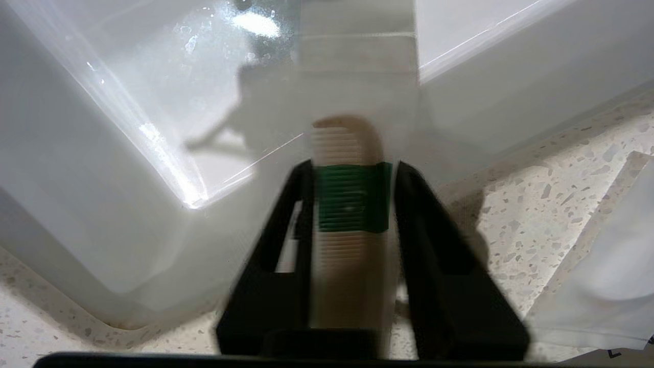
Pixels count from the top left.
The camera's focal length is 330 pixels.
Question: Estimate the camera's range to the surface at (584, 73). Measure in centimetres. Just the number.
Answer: 14.9

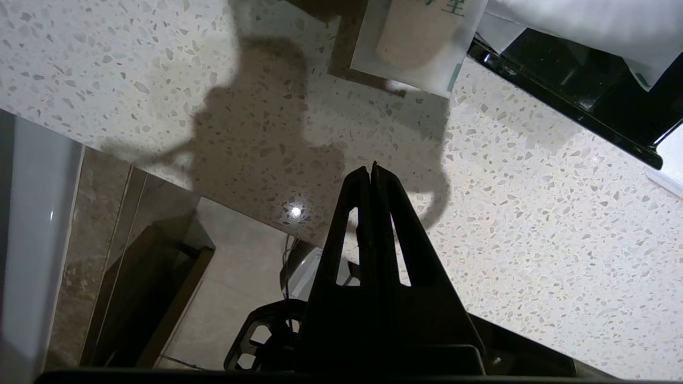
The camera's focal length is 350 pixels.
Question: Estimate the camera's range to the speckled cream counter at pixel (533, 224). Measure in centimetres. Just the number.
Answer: 20.1

